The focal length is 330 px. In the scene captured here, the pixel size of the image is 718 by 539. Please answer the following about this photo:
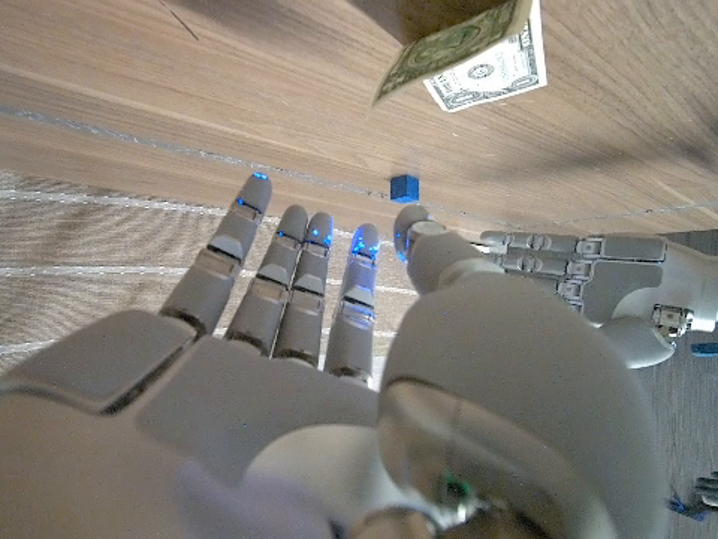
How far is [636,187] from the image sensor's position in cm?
44.5

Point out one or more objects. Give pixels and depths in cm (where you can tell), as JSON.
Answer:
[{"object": "cap", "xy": [404, 186], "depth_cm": 42.0}, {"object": "bill", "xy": [470, 66]}]

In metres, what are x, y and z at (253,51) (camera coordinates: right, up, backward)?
(-0.066, 0.124, -0.205)

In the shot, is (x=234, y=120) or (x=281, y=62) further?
(x=234, y=120)

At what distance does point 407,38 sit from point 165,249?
543 millimetres

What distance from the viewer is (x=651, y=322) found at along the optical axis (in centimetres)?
32.3

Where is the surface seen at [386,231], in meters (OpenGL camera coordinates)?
(0.059, 0.080, -0.786)

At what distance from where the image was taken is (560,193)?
1.566ft

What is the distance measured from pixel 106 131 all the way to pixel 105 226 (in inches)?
11.13

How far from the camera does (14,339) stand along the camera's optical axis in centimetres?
45.6

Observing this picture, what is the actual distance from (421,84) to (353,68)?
50 mm

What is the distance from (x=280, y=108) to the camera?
26.8cm

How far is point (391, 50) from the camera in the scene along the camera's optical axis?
0.671ft

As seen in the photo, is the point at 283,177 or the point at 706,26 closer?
the point at 706,26

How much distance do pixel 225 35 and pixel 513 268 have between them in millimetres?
351

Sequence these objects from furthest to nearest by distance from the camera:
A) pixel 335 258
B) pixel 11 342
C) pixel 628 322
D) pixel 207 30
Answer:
pixel 335 258
pixel 11 342
pixel 628 322
pixel 207 30

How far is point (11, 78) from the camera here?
0.228 metres

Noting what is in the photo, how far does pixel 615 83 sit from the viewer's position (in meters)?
0.238
